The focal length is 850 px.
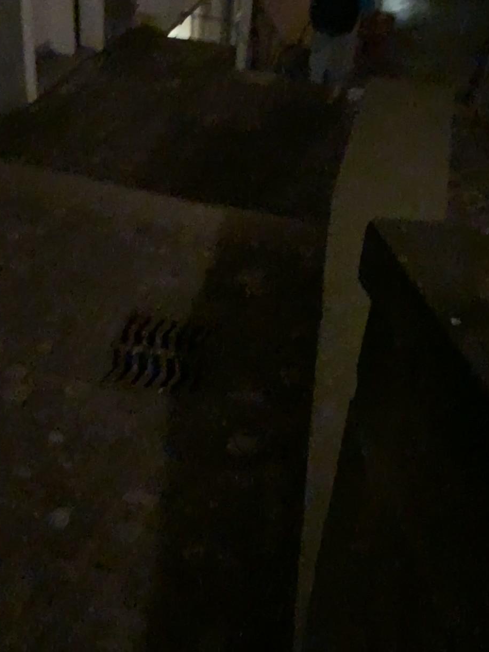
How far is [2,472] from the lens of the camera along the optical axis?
268cm

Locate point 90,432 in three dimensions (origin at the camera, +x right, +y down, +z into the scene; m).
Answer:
(-0.53, 0.36, 2.88)

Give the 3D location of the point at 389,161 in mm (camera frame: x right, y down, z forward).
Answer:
(687, -783, 4027)

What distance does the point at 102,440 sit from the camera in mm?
2855

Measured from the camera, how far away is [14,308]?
3411 millimetres

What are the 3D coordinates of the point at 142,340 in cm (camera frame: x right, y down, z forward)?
(-41, 6, 335)

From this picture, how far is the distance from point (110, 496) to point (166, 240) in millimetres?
1620

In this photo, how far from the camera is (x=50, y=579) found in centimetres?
234

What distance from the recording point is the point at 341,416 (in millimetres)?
2644

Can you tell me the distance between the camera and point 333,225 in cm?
353

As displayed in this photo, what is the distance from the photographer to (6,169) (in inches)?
172

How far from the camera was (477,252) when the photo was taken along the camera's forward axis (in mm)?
1075

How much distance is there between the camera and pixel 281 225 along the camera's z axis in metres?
4.22
